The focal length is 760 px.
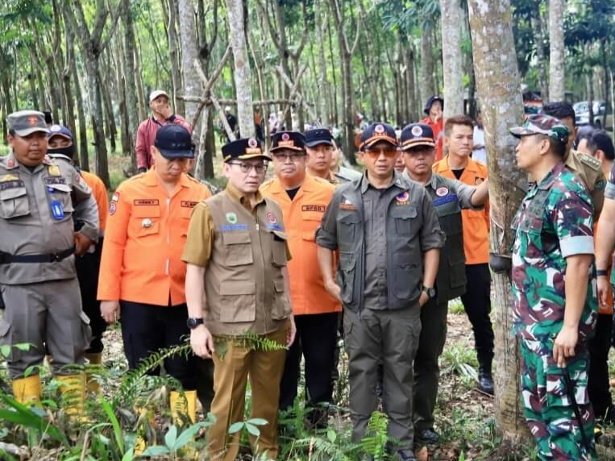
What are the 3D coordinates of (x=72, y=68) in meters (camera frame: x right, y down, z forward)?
(-6.06, -4.17, 20.05)

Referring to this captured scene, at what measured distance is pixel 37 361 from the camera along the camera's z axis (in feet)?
15.8

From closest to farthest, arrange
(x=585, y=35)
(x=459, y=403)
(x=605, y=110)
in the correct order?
(x=459, y=403)
(x=585, y=35)
(x=605, y=110)

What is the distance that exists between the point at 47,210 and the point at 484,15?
9.48 feet

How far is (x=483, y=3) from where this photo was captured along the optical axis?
4.27m

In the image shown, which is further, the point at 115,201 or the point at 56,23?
the point at 56,23

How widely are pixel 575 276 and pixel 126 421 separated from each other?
2300mm

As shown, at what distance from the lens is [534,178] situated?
155 inches

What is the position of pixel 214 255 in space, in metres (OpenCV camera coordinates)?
(-0.52, 0.14, 4.31)

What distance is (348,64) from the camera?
17863 mm

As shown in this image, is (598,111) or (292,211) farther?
(598,111)

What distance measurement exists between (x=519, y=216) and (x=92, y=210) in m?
2.91

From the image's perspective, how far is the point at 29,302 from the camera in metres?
4.72

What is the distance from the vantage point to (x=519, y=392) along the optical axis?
4.42 meters

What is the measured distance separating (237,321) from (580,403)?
73.2 inches

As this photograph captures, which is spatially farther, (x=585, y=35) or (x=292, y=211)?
(x=585, y=35)

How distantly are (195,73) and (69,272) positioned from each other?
6.40 meters

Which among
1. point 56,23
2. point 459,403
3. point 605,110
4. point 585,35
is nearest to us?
point 459,403

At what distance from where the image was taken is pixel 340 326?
5.57 metres

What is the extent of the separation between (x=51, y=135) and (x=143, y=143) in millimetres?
3468

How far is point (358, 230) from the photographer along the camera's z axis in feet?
14.7

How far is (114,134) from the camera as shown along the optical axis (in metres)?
24.0

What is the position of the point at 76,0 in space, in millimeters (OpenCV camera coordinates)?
(-4345, -4336, 14640)
